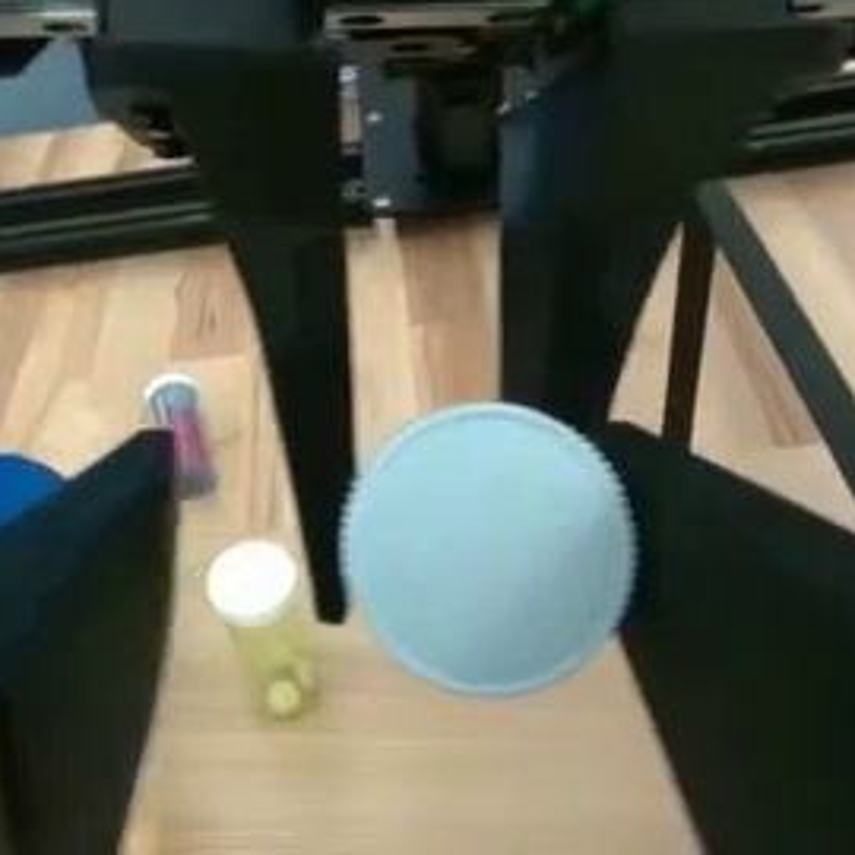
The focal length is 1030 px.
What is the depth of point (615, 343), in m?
0.13
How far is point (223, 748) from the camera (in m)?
0.33
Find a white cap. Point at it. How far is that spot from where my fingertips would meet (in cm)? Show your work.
Where the fingertips would meet: at (380, 475), depth ≈ 11.0 cm
White cap: at (251, 581), depth ≈ 30.3 cm
Forward = object depth − fingertip depth = 30.3 − 11.0 = 19.3 cm
Right of the fingertips ≈ -2.0 cm
Down from the fingertips ≈ 6.5 cm
Straight-line distance = √(forward² + right² + down²) = √(19.3² + (-2.0)² + 6.5²) = 20.5 cm
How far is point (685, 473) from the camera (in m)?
0.09
